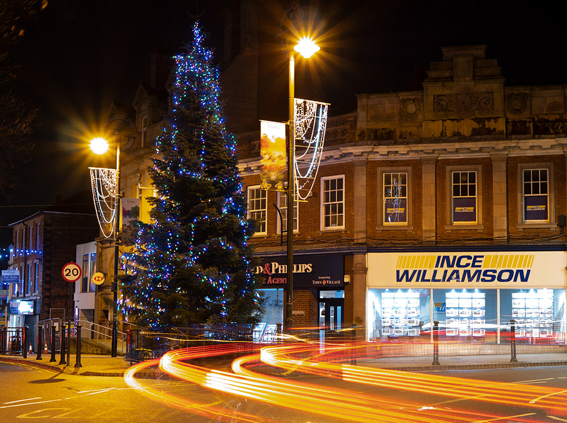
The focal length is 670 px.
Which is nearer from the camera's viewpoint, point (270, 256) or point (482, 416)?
point (482, 416)

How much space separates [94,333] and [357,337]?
2163 cm

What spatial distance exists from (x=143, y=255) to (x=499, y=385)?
1150 centimetres

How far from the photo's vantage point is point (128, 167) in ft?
133

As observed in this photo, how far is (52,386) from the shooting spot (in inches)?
579

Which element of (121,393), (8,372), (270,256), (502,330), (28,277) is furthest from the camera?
(28,277)

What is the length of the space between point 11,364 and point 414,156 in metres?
16.5

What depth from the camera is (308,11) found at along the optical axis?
35531mm

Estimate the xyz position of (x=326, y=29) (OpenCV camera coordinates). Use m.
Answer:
(2.28, -9.70, 35.91)

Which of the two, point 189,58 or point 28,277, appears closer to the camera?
point 189,58

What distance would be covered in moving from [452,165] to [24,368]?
55.6ft

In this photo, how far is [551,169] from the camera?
25.5 metres

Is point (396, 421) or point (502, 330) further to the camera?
point (502, 330)

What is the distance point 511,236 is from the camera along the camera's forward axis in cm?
2558

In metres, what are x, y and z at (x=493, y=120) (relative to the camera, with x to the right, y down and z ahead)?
(8.05, -3.50, 25.86)

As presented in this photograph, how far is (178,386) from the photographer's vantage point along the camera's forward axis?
1449 cm

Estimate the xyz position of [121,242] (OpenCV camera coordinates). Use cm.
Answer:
(-676, 131, 2802)

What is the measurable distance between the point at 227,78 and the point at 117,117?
9701mm

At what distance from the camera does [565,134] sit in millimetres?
25016

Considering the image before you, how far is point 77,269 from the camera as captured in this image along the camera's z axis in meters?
22.9

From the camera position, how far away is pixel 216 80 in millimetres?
22266

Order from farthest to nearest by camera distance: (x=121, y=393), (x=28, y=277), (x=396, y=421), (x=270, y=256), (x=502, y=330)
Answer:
(x=28, y=277)
(x=270, y=256)
(x=502, y=330)
(x=121, y=393)
(x=396, y=421)

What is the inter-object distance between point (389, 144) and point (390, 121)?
1.07 m
